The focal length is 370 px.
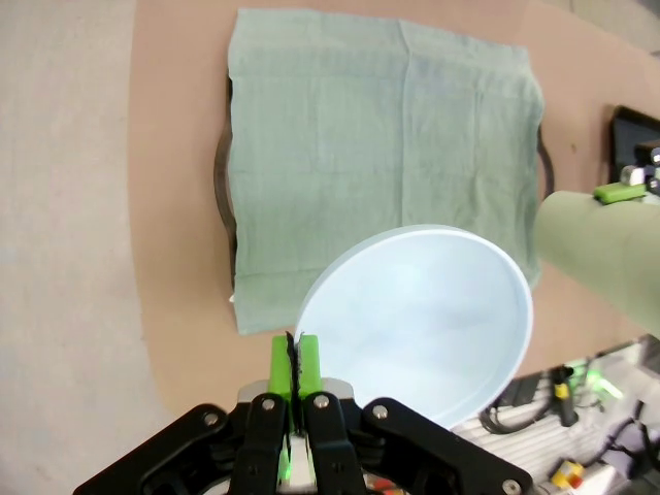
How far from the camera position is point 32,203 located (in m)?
0.916

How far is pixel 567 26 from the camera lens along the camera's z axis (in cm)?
43.2

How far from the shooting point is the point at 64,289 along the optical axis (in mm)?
999

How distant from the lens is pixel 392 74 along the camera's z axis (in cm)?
39.8

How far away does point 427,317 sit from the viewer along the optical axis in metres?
0.188

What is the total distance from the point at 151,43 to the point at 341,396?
0.433 metres

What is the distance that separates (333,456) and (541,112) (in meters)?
0.503

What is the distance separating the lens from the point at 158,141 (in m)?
0.382

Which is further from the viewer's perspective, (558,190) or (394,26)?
(558,190)

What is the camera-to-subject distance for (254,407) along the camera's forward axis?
0.342ft

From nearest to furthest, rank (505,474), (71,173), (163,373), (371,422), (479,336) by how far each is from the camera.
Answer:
(505,474)
(371,422)
(479,336)
(163,373)
(71,173)

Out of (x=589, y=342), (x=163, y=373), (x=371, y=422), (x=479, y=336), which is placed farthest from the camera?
(x=589, y=342)

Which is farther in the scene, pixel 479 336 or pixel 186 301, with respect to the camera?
pixel 186 301

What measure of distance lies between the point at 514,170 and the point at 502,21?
0.733 feet

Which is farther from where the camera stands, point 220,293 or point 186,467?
point 220,293

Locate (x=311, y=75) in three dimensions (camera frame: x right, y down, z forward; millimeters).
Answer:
(-11, -201, 386)

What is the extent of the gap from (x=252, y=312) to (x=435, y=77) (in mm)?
356

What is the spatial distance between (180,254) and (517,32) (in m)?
0.549

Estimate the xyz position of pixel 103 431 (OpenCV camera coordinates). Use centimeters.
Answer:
(-81.0, 65.3, 111.9)

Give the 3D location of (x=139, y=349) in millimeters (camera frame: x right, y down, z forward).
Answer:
(-588, 302, 1088)

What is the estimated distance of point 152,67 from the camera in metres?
0.365

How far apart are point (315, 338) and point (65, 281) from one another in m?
1.173

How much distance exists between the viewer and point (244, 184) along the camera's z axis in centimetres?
39.5
